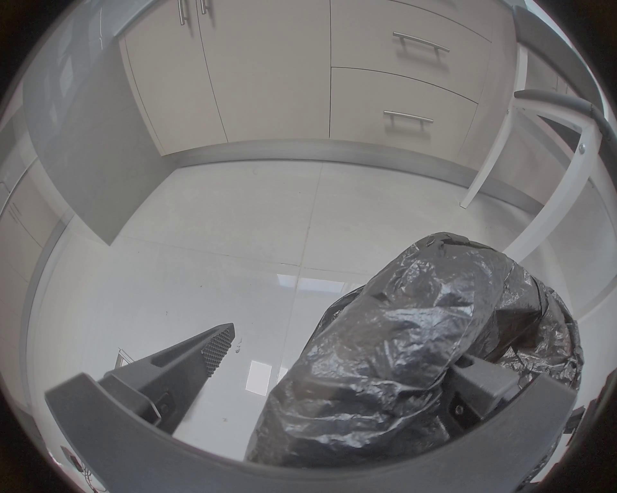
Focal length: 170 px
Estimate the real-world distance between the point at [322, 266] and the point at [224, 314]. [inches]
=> Estimated: 8.8 inches.
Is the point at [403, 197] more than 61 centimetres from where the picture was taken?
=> no
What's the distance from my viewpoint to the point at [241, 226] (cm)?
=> About 42.1 centimetres from the camera.
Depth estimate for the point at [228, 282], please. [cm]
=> About 33.0 centimetres.
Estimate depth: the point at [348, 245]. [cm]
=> 37.6 centimetres.
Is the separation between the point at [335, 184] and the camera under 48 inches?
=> yes
